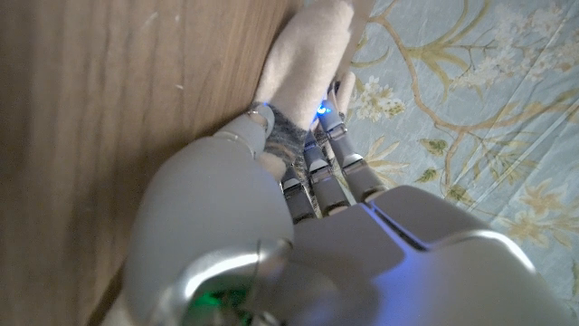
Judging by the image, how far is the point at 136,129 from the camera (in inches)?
2.95

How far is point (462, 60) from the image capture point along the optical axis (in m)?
0.33

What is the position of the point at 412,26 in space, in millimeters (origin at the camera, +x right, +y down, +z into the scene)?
(220, -223, 347)

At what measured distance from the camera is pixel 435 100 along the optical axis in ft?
1.15

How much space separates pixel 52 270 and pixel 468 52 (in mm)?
496

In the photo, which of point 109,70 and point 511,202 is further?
point 511,202

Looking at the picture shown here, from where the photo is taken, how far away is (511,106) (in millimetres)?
315

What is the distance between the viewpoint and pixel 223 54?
0.321 ft

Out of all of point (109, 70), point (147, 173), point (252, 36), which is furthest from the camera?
point (252, 36)

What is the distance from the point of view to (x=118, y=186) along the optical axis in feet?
0.25

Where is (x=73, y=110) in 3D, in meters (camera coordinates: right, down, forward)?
(-0.060, -0.015, 0.057)

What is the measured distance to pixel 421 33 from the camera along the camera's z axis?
34.4 centimetres

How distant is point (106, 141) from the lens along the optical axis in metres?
0.07

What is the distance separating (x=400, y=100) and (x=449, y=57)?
0.09m

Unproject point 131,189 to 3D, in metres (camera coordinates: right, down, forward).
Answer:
(-0.063, 0.008, 0.083)

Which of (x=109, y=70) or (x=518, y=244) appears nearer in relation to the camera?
(x=109, y=70)

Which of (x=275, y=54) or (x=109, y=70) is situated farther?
(x=275, y=54)

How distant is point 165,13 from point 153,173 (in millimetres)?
57

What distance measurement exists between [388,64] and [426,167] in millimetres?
184

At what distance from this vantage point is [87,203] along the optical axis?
2.75 inches

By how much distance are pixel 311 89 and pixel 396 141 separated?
0.32m

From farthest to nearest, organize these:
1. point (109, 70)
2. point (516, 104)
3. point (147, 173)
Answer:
1. point (516, 104)
2. point (147, 173)
3. point (109, 70)

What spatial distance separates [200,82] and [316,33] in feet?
0.24
